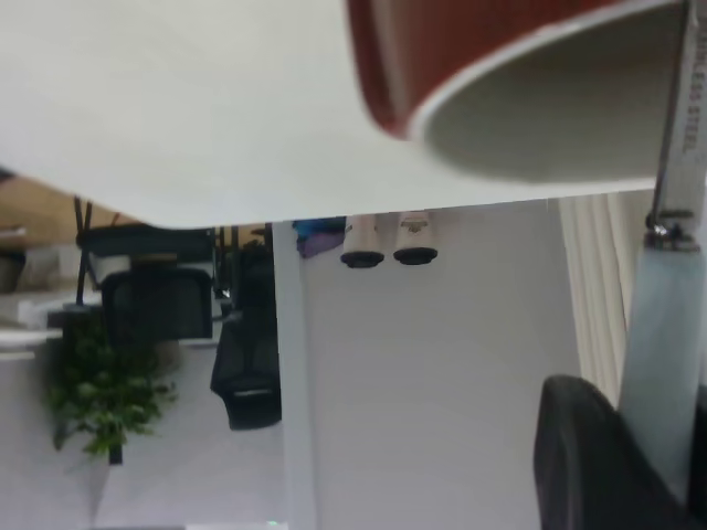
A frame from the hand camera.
Tell me the distance from the viewpoint to the spot at (84,97).
A) 0.31 metres B) 0.66 metres C) 0.45 metres
A)

Does the spot at (516,511) sit beyond the 1 metre mark from the camera?
A) No B) Yes
B)

Could you check which is nearer to the camera, the spot at (514,175) or the spot at (157,309)?
A) the spot at (514,175) B) the spot at (157,309)
A)

What distance separates the spot at (40,505) from the camera?
A) 3.74 metres B) 2.65 metres
A)

Does the spot at (563,338) lie beyond 0.7 metres of the camera?
A) Yes B) No
A)

